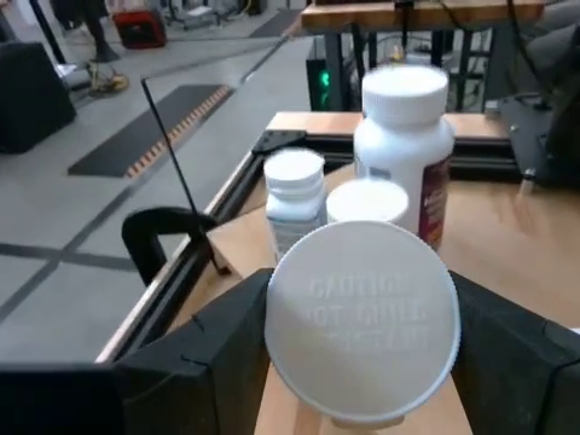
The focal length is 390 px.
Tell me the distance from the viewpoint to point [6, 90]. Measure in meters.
Around 2.611 m.
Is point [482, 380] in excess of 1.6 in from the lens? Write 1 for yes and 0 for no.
1
